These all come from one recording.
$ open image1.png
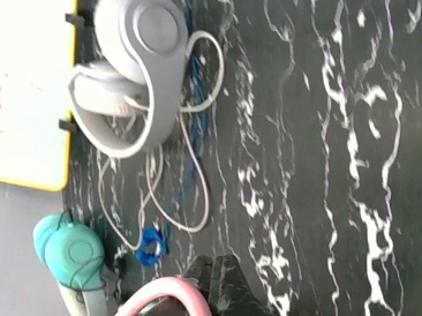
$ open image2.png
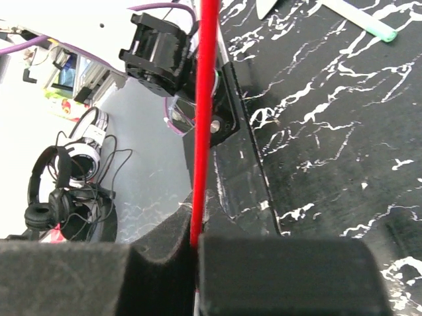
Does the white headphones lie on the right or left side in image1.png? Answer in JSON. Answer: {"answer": "left"}
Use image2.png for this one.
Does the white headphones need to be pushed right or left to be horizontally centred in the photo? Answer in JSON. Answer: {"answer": "right"}
